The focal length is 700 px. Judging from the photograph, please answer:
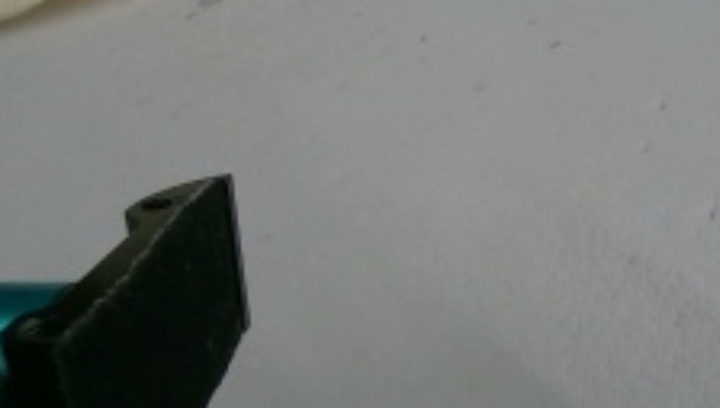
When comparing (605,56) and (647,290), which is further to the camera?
(605,56)

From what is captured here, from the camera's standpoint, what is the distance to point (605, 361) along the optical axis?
149mm

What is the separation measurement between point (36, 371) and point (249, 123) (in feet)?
0.509

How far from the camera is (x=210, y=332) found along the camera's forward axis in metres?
0.096

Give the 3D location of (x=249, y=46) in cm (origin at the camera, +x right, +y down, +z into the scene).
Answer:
(-3.6, -5.3, 24.1)

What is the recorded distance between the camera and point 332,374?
15.8 centimetres

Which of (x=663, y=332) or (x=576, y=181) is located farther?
(x=576, y=181)

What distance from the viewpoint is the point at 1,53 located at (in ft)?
0.844

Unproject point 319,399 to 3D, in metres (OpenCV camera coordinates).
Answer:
(-0.008, 0.042, 0.155)

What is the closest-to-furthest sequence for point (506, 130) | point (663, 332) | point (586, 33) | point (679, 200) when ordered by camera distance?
point (663, 332) < point (679, 200) < point (506, 130) < point (586, 33)

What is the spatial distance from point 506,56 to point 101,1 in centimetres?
15.3

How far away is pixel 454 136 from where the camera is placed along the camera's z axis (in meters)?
0.201

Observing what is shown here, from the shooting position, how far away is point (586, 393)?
0.146m

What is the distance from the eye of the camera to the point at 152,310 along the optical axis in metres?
0.081

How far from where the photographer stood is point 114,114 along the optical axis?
22.7 centimetres

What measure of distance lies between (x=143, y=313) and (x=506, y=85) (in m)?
0.158

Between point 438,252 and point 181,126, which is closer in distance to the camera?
point 438,252

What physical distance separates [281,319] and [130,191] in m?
0.065

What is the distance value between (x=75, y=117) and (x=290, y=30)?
73mm

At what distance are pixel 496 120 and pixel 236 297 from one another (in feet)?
0.391

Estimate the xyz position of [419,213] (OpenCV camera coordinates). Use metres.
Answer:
(0.016, 0.002, 0.184)

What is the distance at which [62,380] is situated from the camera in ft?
0.216

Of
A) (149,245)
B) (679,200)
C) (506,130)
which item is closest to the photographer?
(149,245)
